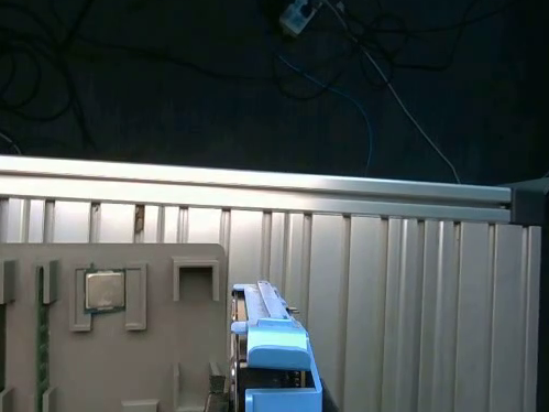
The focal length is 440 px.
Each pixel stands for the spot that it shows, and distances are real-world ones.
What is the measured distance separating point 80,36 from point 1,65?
0.745 ft

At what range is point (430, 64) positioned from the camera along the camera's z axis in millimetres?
1407

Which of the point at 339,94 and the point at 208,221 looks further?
the point at 339,94

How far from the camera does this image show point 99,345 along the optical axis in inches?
14.54

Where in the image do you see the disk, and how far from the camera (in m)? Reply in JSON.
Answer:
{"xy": [276, 370], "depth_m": 0.116}

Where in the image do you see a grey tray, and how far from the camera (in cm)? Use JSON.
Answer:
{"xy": [102, 366], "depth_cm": 36.9}

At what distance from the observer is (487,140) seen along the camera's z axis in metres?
1.437

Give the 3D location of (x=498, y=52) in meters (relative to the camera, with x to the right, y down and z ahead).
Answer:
(0.715, -0.489, 1.456)

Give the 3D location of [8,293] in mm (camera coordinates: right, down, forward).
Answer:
(-224, 73, 346)

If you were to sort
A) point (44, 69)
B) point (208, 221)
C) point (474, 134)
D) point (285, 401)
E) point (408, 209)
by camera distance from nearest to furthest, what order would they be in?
point (285, 401) < point (208, 221) < point (408, 209) < point (44, 69) < point (474, 134)

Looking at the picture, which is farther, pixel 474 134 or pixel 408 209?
pixel 474 134

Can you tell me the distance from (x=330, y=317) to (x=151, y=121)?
0.954m

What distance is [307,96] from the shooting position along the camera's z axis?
4.350 ft

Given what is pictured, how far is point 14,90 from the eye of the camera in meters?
1.149

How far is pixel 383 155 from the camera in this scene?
1366 mm

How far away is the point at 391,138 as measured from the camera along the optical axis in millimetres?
1374

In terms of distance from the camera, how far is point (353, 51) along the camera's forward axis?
1.363 meters

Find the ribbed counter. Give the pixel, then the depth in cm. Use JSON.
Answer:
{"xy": [420, 289], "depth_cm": 44.9}

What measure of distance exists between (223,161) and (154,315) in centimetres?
90.6

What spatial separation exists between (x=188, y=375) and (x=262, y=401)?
0.305 metres
